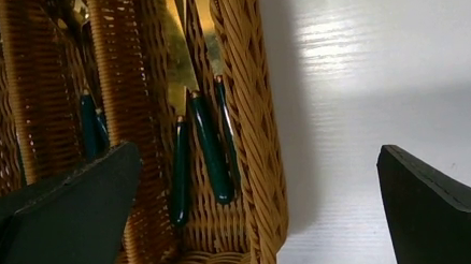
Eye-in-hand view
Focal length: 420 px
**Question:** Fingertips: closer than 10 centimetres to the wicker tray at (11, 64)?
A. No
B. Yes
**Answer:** A.

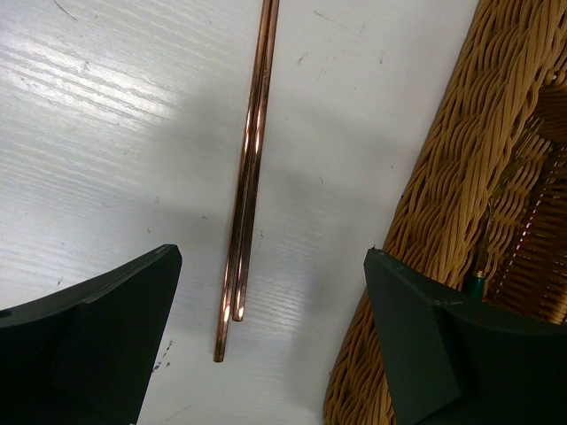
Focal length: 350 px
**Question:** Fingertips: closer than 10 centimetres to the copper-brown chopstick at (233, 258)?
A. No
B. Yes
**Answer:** B.

